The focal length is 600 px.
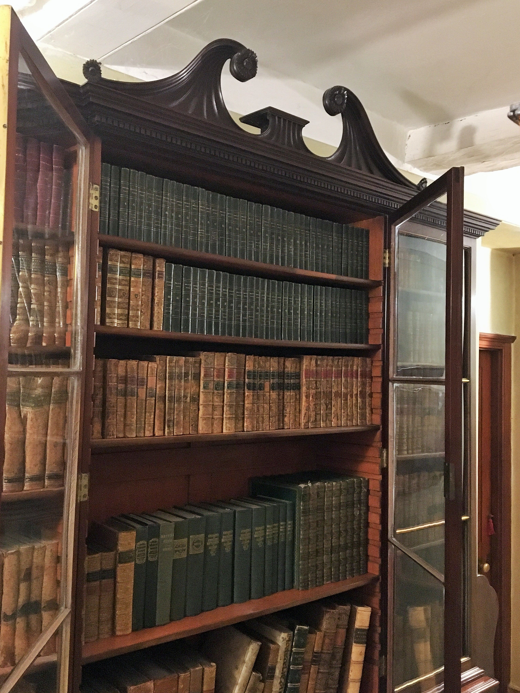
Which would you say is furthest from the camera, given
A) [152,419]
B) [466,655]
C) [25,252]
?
[466,655]

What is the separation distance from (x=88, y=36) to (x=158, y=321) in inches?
36.2

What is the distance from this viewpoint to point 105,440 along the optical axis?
162cm

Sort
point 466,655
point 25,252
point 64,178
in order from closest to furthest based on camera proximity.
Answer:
point 25,252 < point 64,178 < point 466,655

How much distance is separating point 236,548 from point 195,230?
1.04 metres

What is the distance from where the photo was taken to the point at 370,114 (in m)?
2.77

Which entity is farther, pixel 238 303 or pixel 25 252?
pixel 238 303

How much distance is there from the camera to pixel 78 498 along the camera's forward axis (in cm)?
150

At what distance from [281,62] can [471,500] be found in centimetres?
206

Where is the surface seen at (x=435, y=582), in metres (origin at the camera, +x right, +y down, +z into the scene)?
(0.59, 0.80, 2.01)

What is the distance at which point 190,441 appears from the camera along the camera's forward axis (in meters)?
1.90

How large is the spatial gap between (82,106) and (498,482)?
3450 millimetres

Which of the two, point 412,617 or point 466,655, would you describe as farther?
point 466,655

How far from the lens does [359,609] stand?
2238 millimetres

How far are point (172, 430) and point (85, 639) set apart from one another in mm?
610

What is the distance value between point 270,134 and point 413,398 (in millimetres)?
1078

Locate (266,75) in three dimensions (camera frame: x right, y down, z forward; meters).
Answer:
(0.03, -1.09, 2.39)

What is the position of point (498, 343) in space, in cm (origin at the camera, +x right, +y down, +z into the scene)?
(156, -2, 389)

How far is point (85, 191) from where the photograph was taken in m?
1.53

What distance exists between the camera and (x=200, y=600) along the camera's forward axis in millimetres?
1865

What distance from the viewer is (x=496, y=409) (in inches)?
155

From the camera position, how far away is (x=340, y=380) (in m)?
2.25

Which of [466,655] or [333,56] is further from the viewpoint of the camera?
[466,655]
